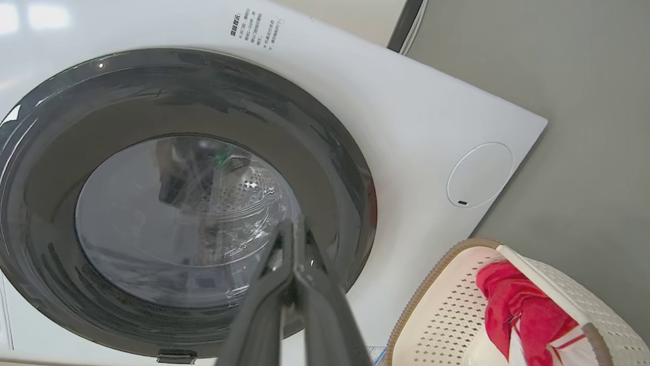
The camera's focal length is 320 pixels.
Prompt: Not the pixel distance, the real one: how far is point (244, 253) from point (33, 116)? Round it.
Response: 32 cm

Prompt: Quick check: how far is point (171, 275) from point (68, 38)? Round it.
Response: 34 cm

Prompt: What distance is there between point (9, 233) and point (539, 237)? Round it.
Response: 68 cm

